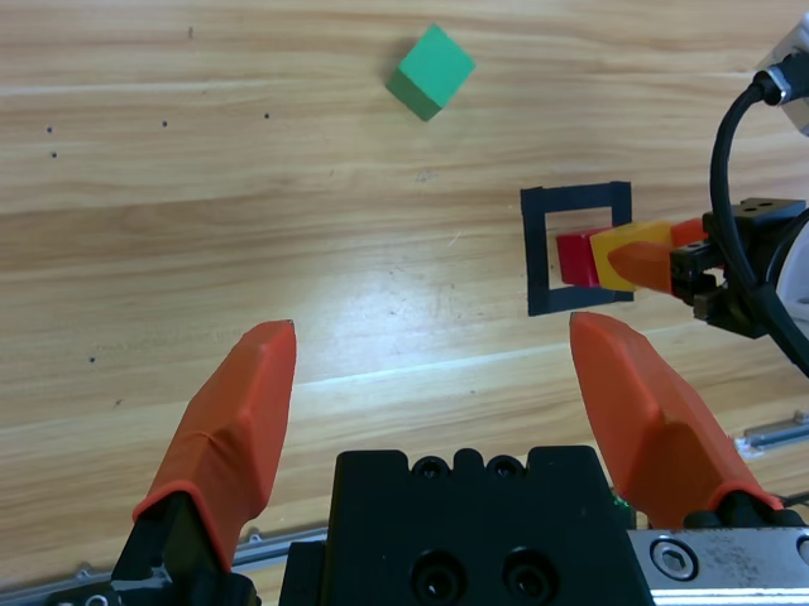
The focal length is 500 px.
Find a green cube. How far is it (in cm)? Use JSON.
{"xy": [430, 71], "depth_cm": 32.8}
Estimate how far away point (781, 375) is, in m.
0.480
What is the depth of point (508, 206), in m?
0.394
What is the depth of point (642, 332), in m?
0.437
